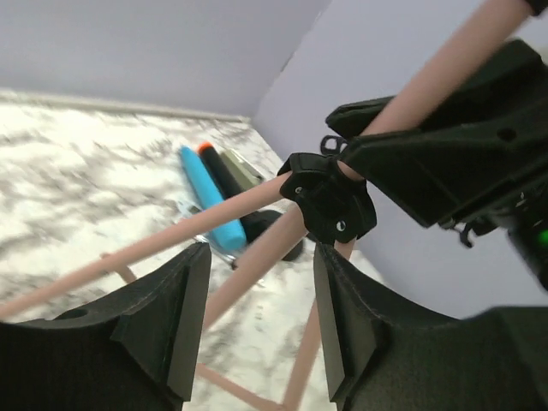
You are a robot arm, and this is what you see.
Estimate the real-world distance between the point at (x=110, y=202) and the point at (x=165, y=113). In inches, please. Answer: 12.1 inches.
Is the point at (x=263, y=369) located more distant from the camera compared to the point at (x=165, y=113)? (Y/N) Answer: N.
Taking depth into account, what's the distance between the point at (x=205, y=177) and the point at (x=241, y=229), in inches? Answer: 4.8 inches.
